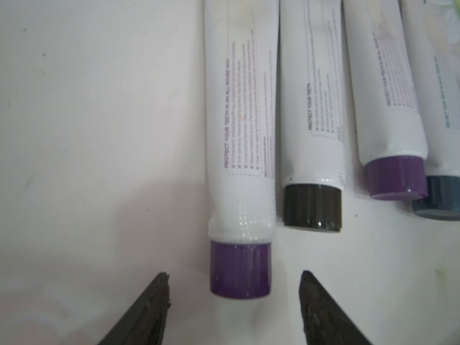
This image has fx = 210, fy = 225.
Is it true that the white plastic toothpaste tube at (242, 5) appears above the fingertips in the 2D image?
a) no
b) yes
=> b) yes
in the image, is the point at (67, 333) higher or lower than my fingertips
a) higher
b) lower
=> b) lower
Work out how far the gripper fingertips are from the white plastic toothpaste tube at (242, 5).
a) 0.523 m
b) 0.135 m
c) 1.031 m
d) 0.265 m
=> b) 0.135 m
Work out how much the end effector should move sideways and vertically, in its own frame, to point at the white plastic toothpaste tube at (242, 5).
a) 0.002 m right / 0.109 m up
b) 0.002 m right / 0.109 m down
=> a) 0.002 m right / 0.109 m up
